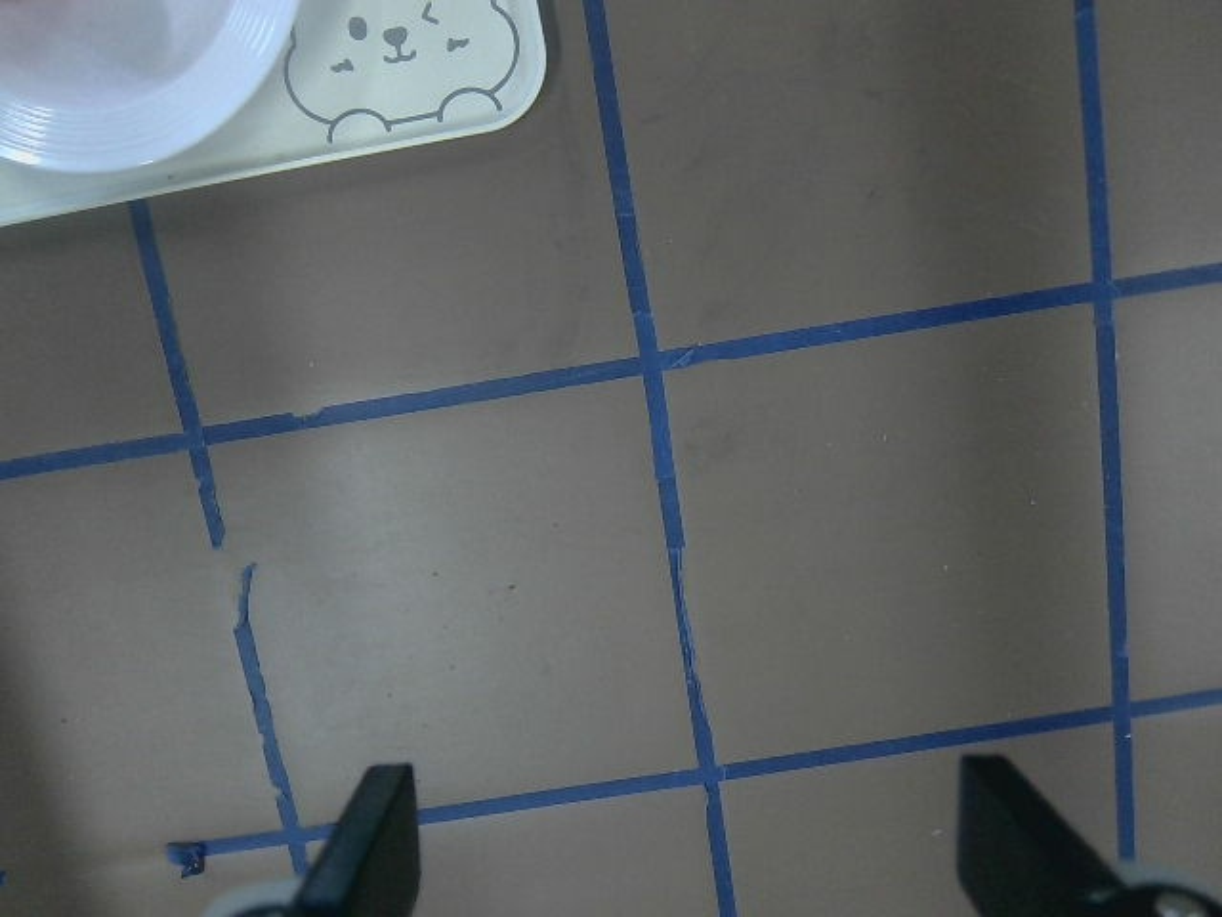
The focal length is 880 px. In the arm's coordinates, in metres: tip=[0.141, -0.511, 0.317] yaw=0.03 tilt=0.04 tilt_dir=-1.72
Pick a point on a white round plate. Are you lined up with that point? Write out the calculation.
White round plate: at (111, 85)
Where the gripper would land: (643, 487)
Gap right in the picture ≈ -0.259 m
Gap up in the picture ≈ 0.207 m
Picture right, in the arm's axes = (cos(yaw), sin(yaw)) = (cos(0.03), sin(0.03)) = (1.000, 0.030)
Picture up, in the arm's axes = (-sin(yaw), cos(yaw)) = (-0.030, 1.000)
Move = gap right · picture right + gap up · picture up = -0.259 · (1.000, 0.030) + 0.207 · (-0.030, 1.000) = (-0.265, 0.199) m
Goal = tip + move = (0.141, -0.511) + (-0.265, 0.199) = (-0.124, -0.312) m
Distance to move = √((-0.265)² + 0.199²) = 0.331 m
Lined up (within 0.02 m)? 0.331 ≥ 0.02, so no
